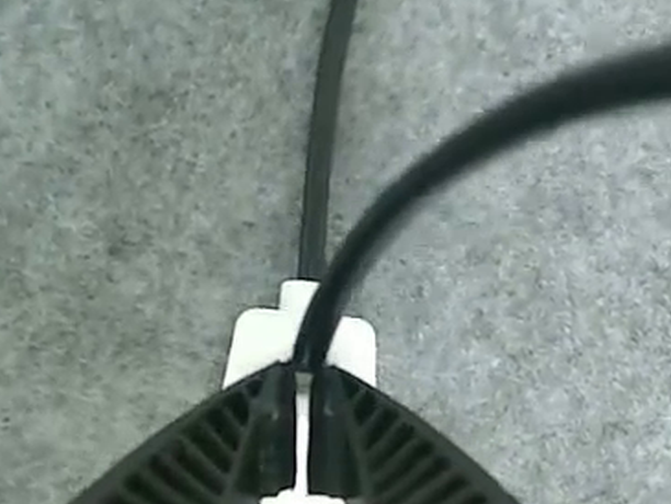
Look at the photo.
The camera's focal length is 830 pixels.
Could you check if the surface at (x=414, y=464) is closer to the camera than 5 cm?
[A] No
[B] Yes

A

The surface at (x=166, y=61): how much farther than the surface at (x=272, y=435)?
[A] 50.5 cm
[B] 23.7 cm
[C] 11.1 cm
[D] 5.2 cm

D

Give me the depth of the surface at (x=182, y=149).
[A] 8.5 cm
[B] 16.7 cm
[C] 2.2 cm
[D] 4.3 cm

B

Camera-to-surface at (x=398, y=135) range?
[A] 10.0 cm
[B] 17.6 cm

B

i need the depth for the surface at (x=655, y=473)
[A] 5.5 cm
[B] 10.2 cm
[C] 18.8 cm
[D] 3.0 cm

C

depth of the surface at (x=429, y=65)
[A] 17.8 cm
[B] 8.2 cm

A

